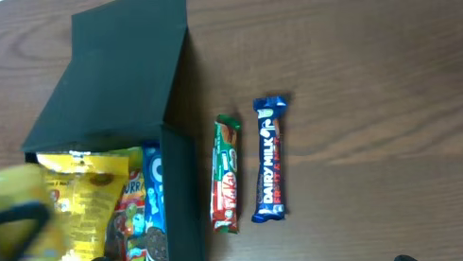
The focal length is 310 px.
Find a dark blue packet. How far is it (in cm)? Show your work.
Position in the image: (270, 107)
Edge pixels: (268, 220), (270, 97)
Size in the image = √((270 - 268)² + (220 - 97)²) = 123 px
Physical size ≈ 14.2 cm
Distance = focal length × physical size / size in the image = 310 × 14.2 / 123 = 35.8 cm
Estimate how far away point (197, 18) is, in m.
0.42
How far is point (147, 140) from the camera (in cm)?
37.6
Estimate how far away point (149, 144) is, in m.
0.38
